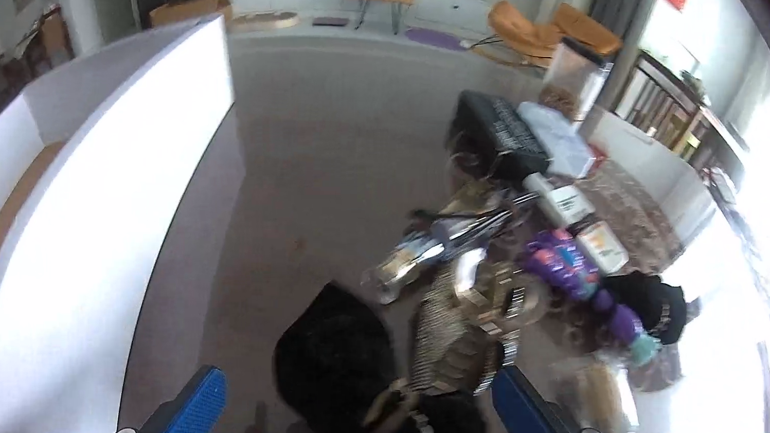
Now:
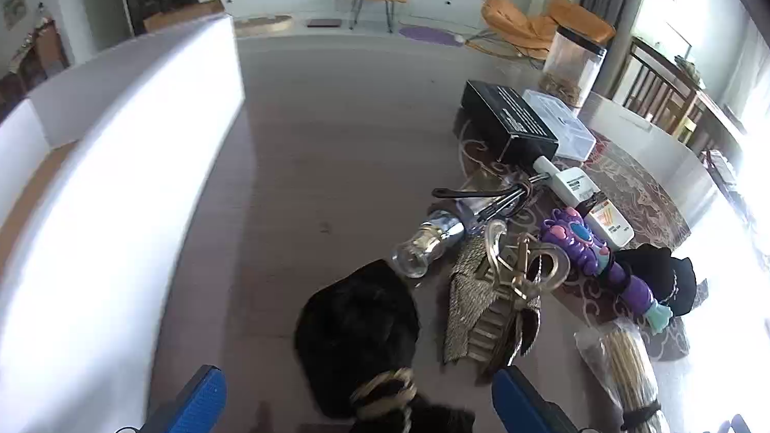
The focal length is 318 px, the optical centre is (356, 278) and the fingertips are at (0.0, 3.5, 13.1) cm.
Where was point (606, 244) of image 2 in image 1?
[594, 269]
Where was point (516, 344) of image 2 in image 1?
[486, 375]
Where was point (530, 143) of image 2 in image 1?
[520, 160]
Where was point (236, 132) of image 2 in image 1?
[224, 136]
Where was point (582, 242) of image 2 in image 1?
[567, 268]
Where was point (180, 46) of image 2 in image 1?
[168, 49]
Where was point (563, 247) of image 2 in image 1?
[546, 274]
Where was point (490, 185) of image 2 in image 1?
[474, 205]
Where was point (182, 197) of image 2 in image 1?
[165, 203]
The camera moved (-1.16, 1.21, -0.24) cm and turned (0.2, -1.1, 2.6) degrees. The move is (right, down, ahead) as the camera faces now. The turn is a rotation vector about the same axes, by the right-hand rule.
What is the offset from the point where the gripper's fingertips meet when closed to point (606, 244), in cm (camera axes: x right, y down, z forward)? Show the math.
Match in image 1: (594, 269)
Lens distortion: too large to triangulate
Estimated depth ≈ 19.6 cm
Right of the camera ≈ 20.1 cm
Down from the camera ≈ -2.8 cm
Offset = (right, down, depth) − fingertips = (20.1, -2.8, 19.6) − (0.0, 3.5, 13.1) = (20.1, -6.3, 6.5) cm
Between the fingers? no
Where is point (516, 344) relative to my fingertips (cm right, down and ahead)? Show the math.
Match in image 1: (486, 375)
Lens distortion: large, but it has little effect on this depth
With the camera's turn undone = (486, 375) rotated by (-0.2, 1.1, -2.6) degrees = (498, 371)
Parallax in y = 371 − 344 = 27 px
Pixels from centre = 371 − 278 = 93 px
Depth = (focal length × move down − pixels from centre × move ahead) / parallax = (318 × 1.21 − 93 × (-0.24)) / 27 = (384.78 − (-22.32)) / 27 = 407.1 / 27 = 15.1 cm
Right of the camera ≈ 8.5 cm
Down from the camera ≈ 3.5 cm
Offset = (right, down, depth) − fingertips = (8.5, 3.5, 15.1) − (0.0, 3.5, 13.1) = (8.5, 0.0, 2.0) cm
Between the fingers? no
